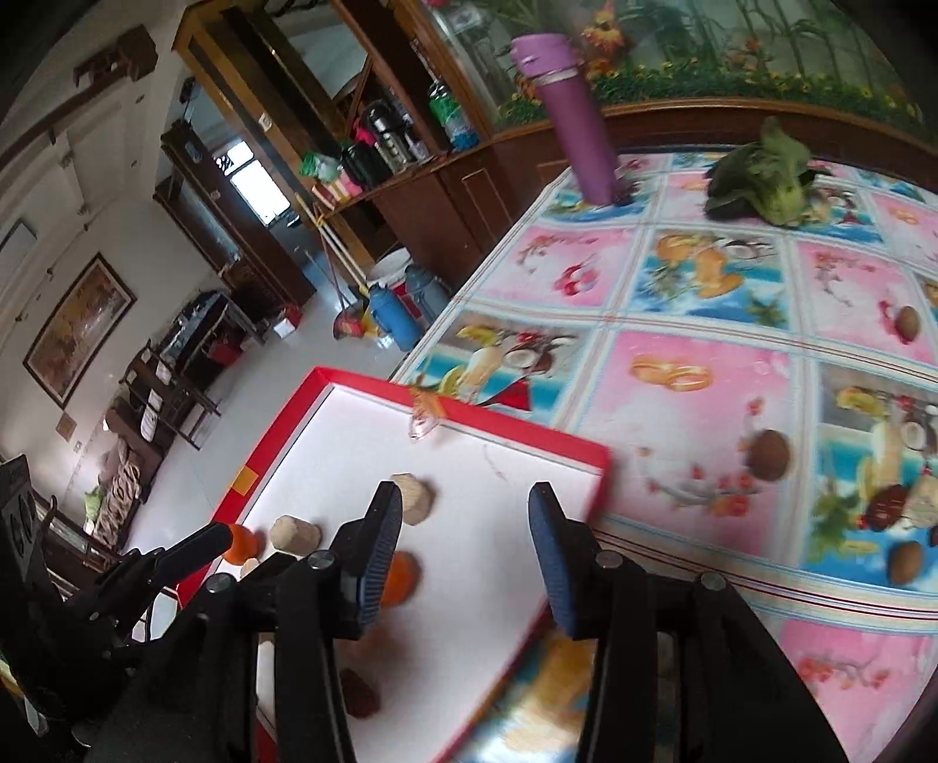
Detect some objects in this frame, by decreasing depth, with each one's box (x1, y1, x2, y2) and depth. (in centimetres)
blue plastic bottle: [369, 285, 423, 352]; 160.6 cm
green plastic bottle: [428, 80, 480, 152]; 100.4 cm
orange ball: [381, 551, 420, 607]; 17.0 cm
red and white box: [213, 368, 611, 763]; 15.8 cm

